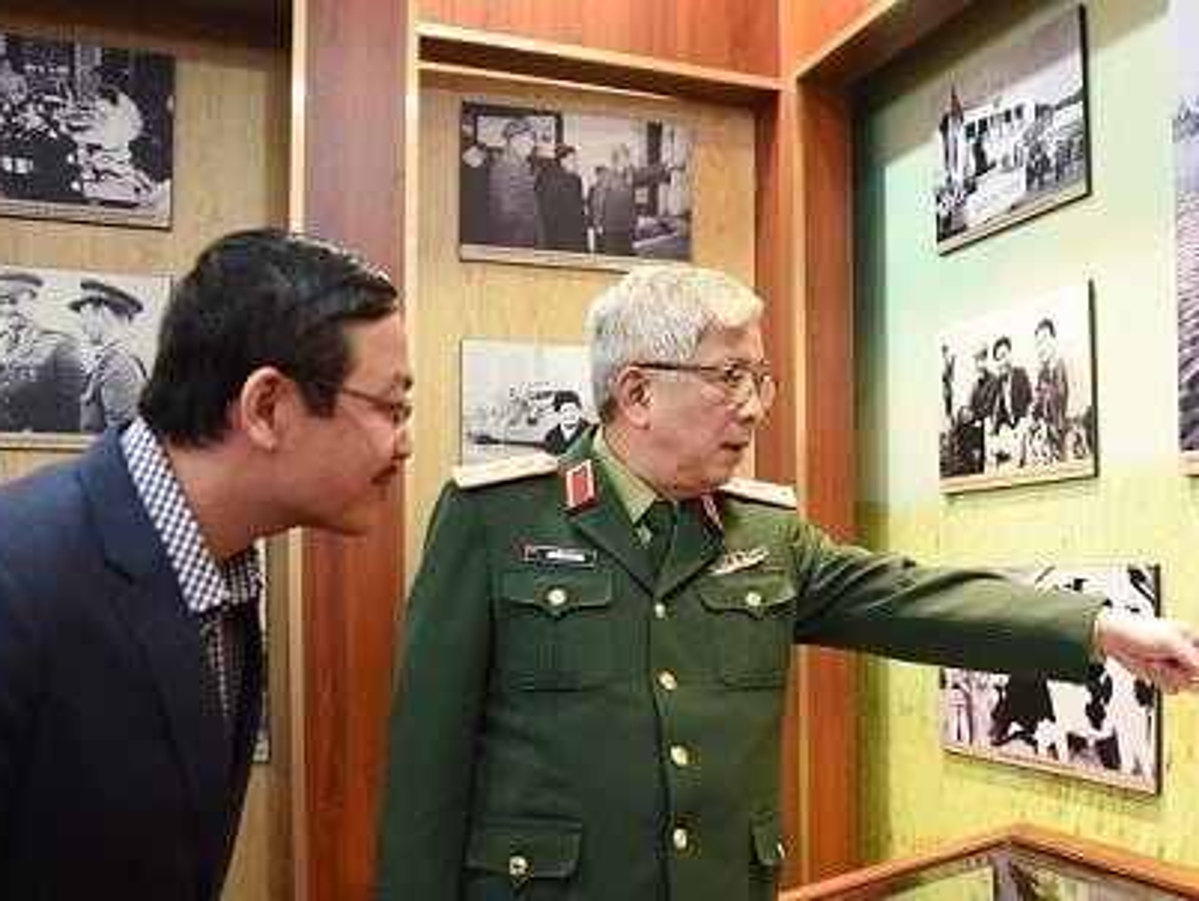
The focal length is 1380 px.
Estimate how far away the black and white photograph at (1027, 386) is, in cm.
245.5
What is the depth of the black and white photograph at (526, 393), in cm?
286.3
